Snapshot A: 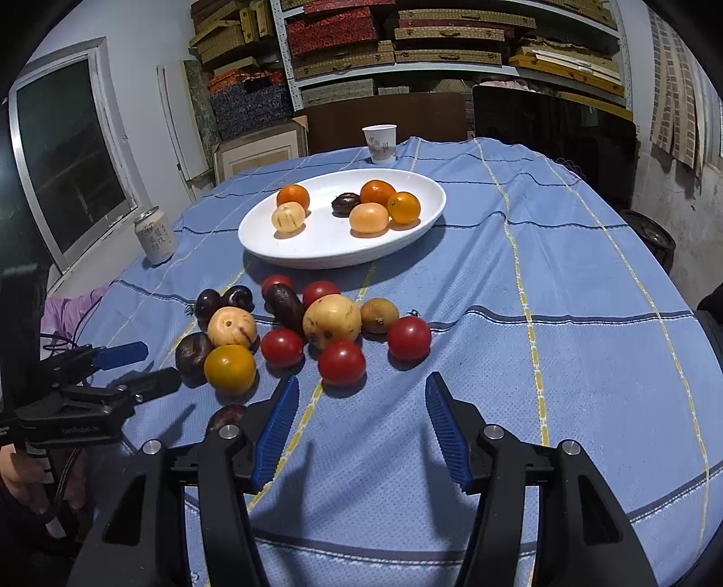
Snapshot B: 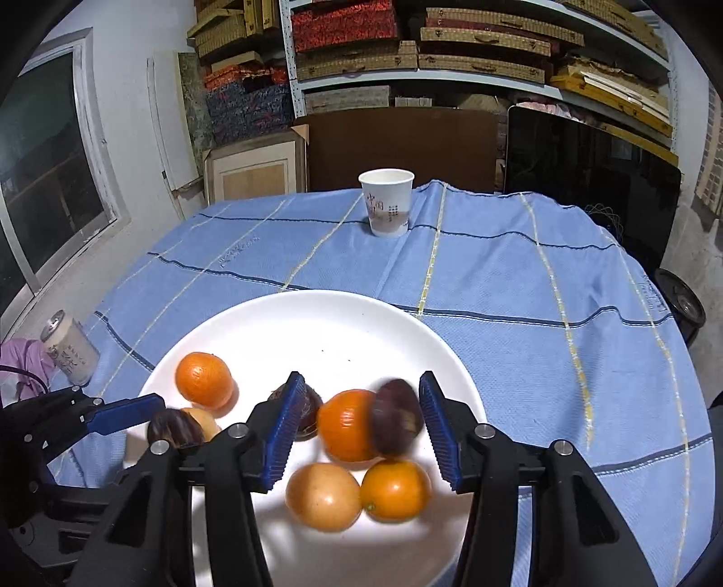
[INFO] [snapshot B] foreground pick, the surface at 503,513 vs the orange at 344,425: the surface at 503,513
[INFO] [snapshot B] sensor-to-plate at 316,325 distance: 23.7 centimeters
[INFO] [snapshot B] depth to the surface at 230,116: 113.5 centimeters
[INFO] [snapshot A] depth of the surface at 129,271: 38.0 centimeters
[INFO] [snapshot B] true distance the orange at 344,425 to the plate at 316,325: 11.0 centimeters
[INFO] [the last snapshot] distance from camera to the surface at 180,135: 103.8 centimeters
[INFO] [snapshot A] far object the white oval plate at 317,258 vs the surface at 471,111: the surface at 471,111
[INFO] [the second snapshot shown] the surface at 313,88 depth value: 96.2 centimeters
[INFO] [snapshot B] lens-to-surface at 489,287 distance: 28.0 centimeters
